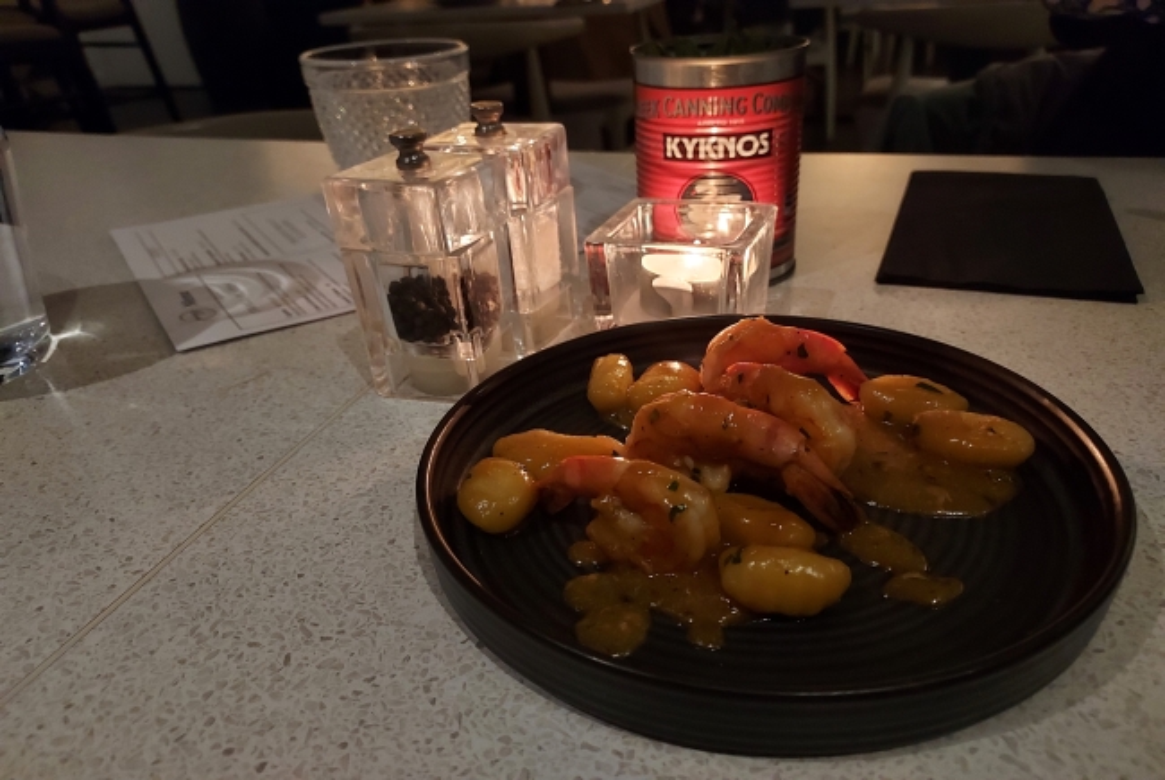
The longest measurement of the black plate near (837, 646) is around 21.0 centimeters.
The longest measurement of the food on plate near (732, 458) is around 19.3 centimeters.
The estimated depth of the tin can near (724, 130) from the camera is 56.5 centimeters.
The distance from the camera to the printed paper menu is 69.5 centimeters.
